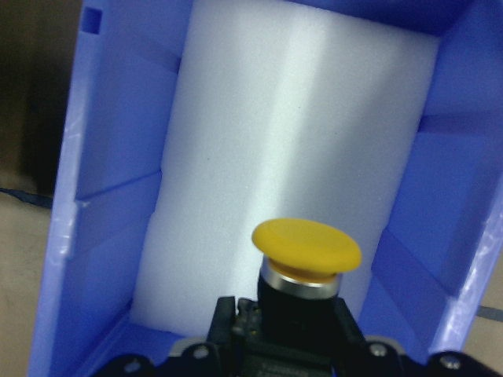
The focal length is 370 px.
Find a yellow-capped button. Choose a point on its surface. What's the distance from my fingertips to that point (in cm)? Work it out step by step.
Where the fingertips would meet: at (279, 320), depth: about 16.0 cm
Yellow-capped button: at (310, 250), depth: about 13.3 cm
Forward = object depth - fingertip depth = 13.3 - 16.0 = -2.7 cm
Right of the fingertips: about 0.9 cm
Down from the fingertips: about -3.5 cm
Distance = sqrt(forward^2 + right^2 + down^2) = sqrt((-2.7)^2 + 0.9^2 + (-3.5)^2) = 4.5 cm
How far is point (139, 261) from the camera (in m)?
0.285
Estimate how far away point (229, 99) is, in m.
0.264
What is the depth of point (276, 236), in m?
0.141
